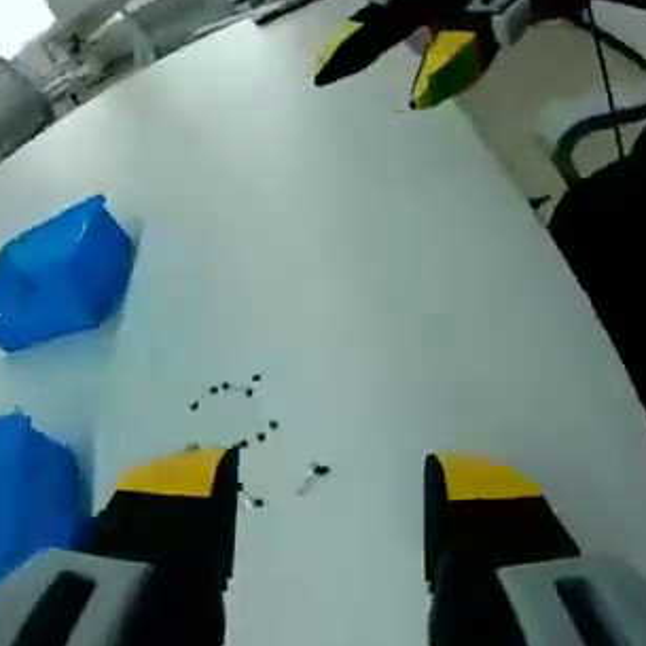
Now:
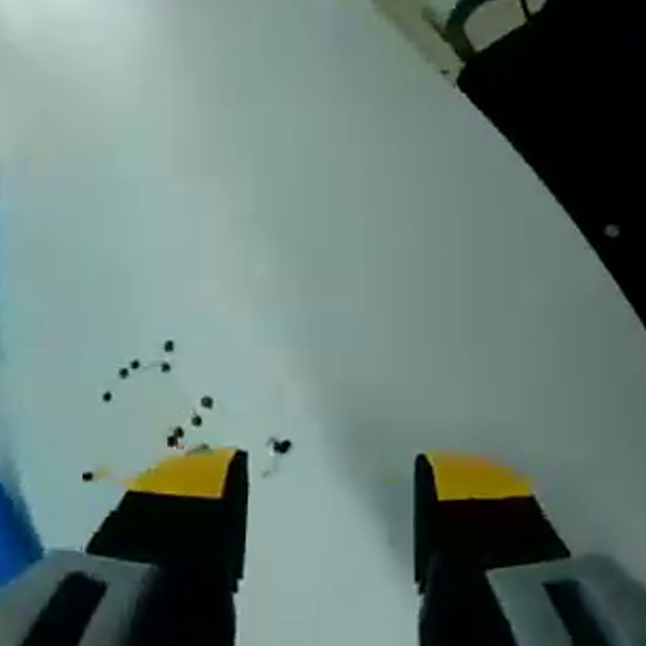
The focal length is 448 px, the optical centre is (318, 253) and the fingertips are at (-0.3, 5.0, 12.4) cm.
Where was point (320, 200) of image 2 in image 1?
[402, 283]
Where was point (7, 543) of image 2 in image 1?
[61, 503]
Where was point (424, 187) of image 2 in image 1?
[485, 282]
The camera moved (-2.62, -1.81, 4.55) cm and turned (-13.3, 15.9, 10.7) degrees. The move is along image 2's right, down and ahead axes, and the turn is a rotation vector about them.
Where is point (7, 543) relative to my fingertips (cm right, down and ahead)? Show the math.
Same point in image 1: (61, 503)
Lens distortion: too large to triangulate
Estimated depth ≈ 16.4 cm
Right of the camera ≈ -17.4 cm
Down from the camera ≈ 16.1 cm
From the fingertips = (right, down, depth) - fingertips = (-17.4, 16.1, 16.4) - (-0.3, 5.0, 12.4) = (-17.1, 11.1, 4.0) cm
Between the fingers? no
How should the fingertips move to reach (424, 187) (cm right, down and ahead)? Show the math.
Same point in image 1: (485, 282)
Lens distortion: too large to triangulate
Estimated depth ≈ 20.6 cm
Right of the camera = (x - centre x) × depth / focal length = (424 - 318) × 20.6 / 448 = 4.9 cm
Down from the camera = (y - centre y) × depth / focal length = (187 - 253) × 20.6 / 448 = -3.0 cm
From the fingertips = (right, down, depth) - fingertips = (4.9, -3.0, 20.6) - (-0.3, 5.0, 12.4) = (5.2, -8.0, 8.2) cm
Between the fingers? no
